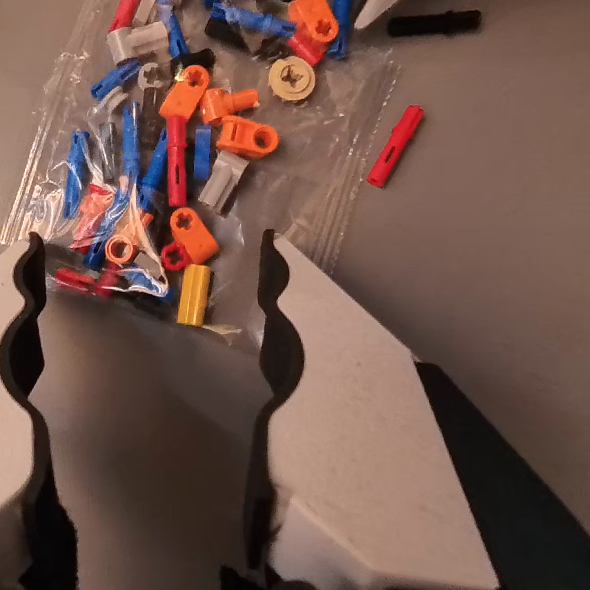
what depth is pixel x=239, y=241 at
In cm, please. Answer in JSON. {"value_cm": 15.6}
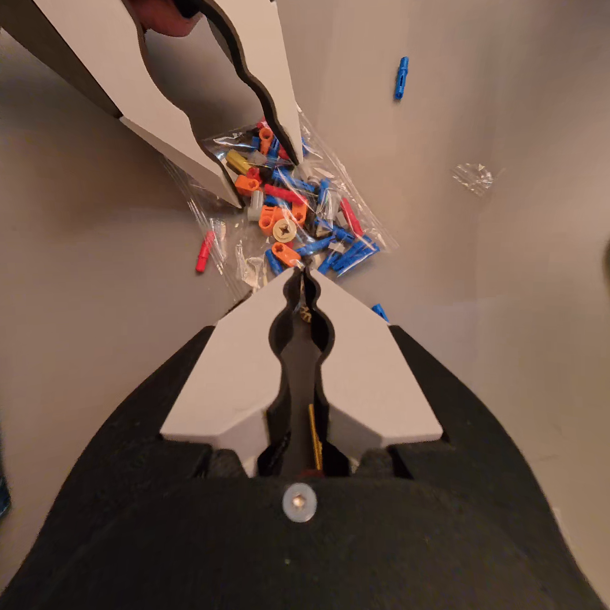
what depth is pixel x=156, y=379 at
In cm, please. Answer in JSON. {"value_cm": 7.6}
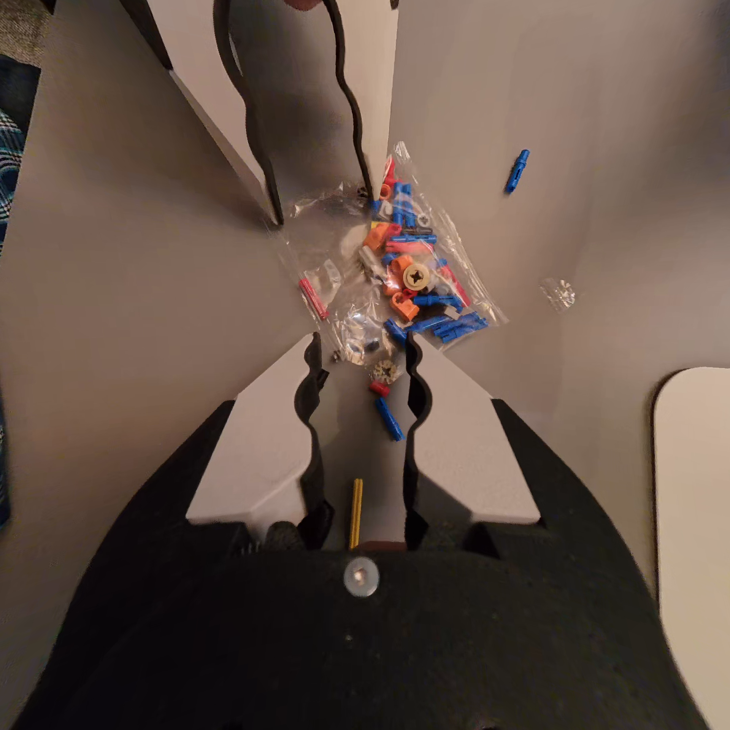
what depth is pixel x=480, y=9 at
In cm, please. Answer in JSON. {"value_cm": 18.5}
